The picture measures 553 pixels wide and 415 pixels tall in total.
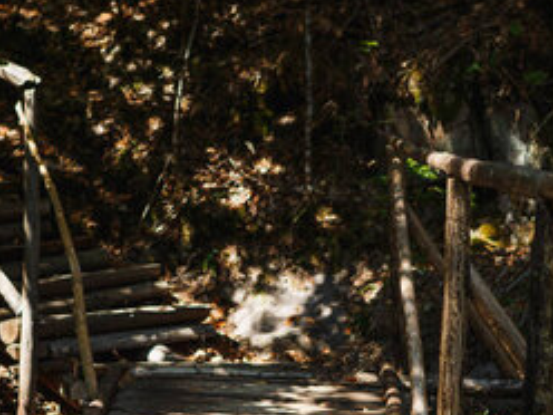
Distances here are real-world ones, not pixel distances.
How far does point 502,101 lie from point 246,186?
9.45 feet

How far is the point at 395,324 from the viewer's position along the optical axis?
291 inches

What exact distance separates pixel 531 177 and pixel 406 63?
7.04 m

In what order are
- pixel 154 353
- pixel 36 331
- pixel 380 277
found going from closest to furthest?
pixel 36 331
pixel 154 353
pixel 380 277

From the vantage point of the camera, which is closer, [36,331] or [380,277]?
[36,331]

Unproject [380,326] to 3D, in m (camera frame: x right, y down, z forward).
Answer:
(1.05, 1.23, 9.01)

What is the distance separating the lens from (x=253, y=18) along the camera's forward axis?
10.6 m

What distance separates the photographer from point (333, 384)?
6.81 m

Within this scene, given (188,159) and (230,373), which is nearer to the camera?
(230,373)

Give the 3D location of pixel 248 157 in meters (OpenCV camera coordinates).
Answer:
(-0.34, -0.58, 10.34)

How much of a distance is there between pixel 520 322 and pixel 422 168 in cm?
225

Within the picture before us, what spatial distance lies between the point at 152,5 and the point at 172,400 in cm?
607

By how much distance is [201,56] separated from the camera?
10.6 metres

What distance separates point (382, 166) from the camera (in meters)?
10.3

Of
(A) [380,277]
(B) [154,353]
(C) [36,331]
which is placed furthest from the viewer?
(A) [380,277]

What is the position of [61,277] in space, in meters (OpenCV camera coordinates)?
(-2.05, 0.66, 8.08)

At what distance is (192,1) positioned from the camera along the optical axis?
10656 mm

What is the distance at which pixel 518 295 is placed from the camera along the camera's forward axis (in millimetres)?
8724

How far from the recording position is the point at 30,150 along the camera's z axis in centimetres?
624

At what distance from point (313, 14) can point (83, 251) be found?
3805 millimetres

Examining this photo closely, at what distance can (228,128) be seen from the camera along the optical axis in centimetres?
1043

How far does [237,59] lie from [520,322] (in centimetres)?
442

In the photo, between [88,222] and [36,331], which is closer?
[36,331]
